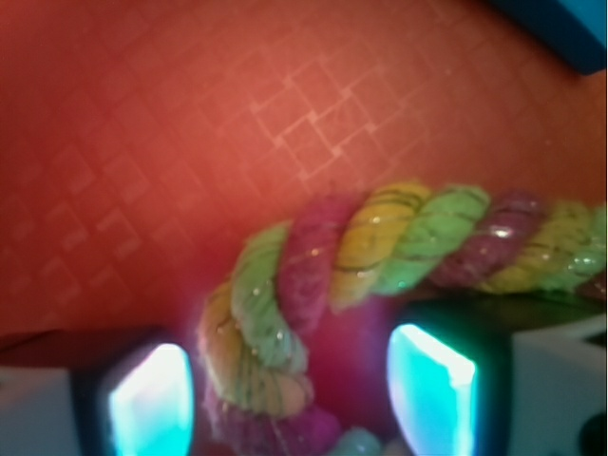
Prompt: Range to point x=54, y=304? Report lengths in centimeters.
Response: About 6.3 centimeters.

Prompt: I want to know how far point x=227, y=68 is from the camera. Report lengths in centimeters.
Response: About 6.1 centimeters.

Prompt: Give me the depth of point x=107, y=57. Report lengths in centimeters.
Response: About 6.1 centimeters.

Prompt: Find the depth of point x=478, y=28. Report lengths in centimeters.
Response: About 6.2 centimeters.

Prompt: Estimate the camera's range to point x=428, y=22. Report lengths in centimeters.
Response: About 6.1 centimeters.

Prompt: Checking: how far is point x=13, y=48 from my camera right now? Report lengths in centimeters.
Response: About 6.0 centimeters.

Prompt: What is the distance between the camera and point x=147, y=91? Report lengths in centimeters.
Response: About 6.1 centimeters.

